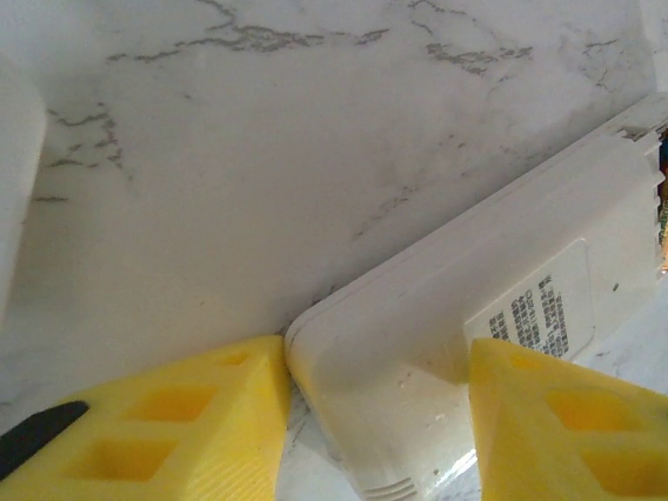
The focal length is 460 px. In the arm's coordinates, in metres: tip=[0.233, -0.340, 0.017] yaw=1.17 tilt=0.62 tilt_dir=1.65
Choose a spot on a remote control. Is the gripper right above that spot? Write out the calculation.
Remote control: at (471, 302)
Spot straight below the gripper: (379, 360)
Error right in the image ≈ 0.013 m
Error up in the image ≈ 0.014 m
Image right, in the arm's axes = (cos(yaw), sin(yaw)) = (cos(1.17), sin(1.17)) = (0.390, 0.921)
Image up, in the arm's axes = (-sin(yaw), cos(yaw)) = (-0.921, 0.390)
Move = error right × image right + error up × image up = 0.013 × (0.390, 0.921) + 0.014 × (-0.921, 0.390) = (-0.008, 0.017) m
Goal = tip + move = (0.233, -0.340) + (-0.008, 0.017) = (0.225, -0.323) m
Length of the move = √((-0.008)² + 0.017²) = 0.019 m
Lined up (within 0.02 m)? 0.019 < 0.02, so yes
